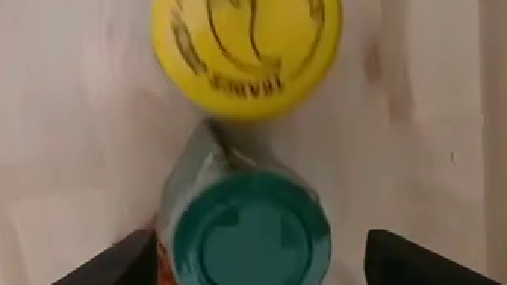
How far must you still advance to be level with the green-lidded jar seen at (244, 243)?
~1.8 cm.
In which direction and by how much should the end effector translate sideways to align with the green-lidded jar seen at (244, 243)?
Left by 0.3 cm.
